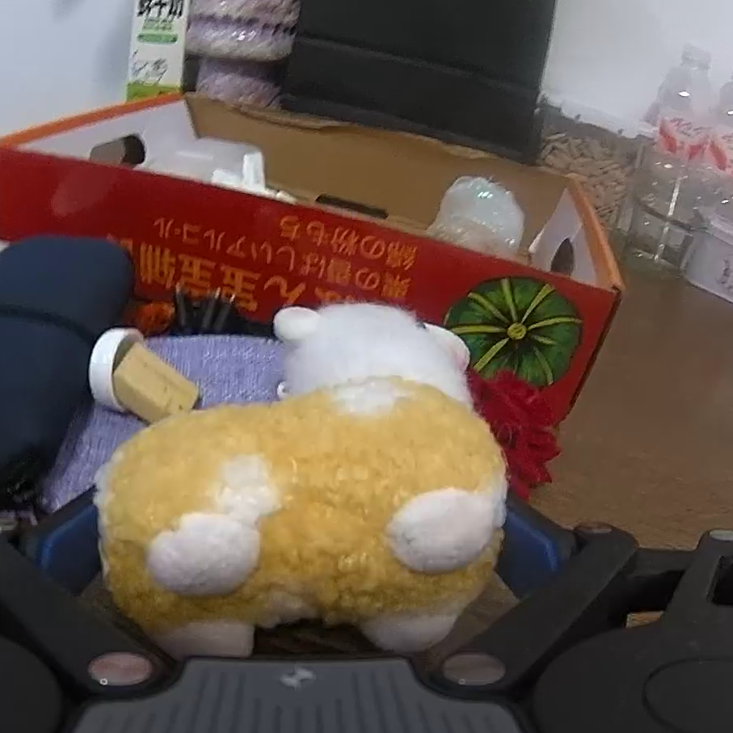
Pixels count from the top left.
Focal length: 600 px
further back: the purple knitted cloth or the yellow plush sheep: the purple knitted cloth
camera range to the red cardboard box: 0.238 m
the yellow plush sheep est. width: 0.080 m
